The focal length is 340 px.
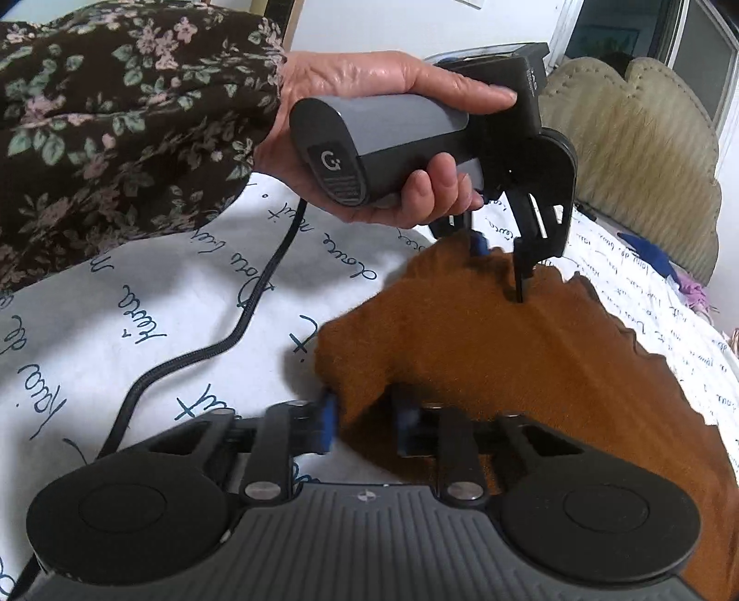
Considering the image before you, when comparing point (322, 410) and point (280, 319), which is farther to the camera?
point (280, 319)

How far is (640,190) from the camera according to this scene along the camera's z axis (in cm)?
106.1

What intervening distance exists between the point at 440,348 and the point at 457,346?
0.01 meters

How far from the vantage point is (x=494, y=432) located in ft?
0.28

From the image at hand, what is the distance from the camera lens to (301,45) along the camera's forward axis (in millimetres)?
795

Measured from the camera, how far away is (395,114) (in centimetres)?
13.1

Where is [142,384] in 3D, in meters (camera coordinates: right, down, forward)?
(-0.087, 0.029, 0.112)

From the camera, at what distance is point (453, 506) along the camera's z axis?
0.178 ft

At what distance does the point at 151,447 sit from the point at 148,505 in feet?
0.07

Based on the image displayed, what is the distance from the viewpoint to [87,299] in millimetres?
134

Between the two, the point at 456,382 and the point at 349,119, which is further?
the point at 456,382

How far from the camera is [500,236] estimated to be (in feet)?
1.05

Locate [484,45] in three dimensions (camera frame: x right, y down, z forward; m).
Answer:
(0.366, -0.823, 0.801)

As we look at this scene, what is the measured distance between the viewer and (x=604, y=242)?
0.43 m

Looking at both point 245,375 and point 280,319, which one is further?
point 280,319

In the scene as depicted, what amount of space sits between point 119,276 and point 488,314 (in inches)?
8.55

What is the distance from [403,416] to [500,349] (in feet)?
0.33
